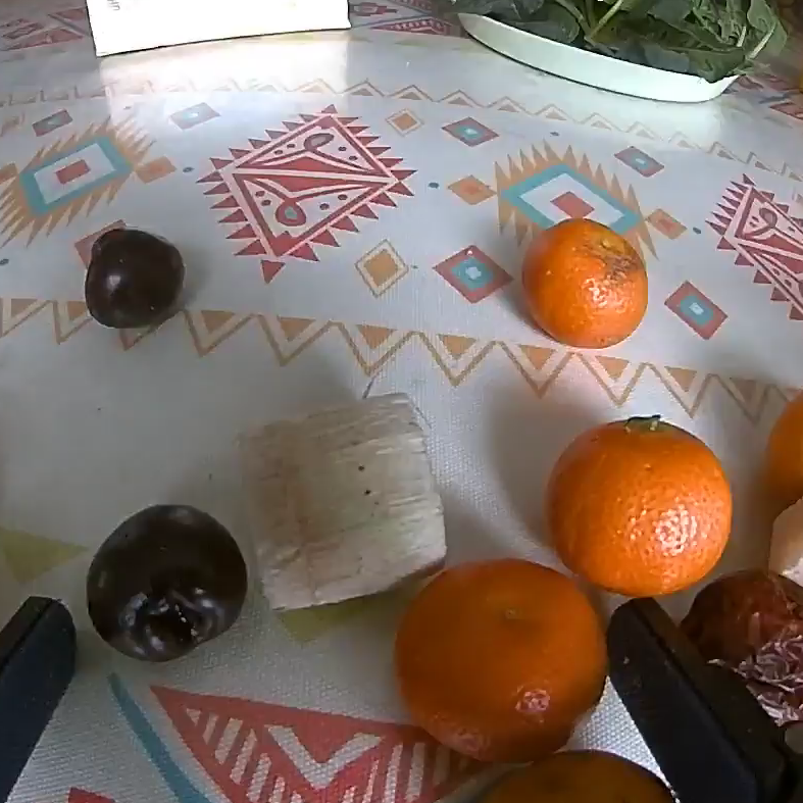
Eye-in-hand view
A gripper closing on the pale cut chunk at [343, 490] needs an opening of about 29 mm.
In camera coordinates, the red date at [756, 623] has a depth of 88 mm.
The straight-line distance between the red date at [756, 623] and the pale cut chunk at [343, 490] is 76 mm.
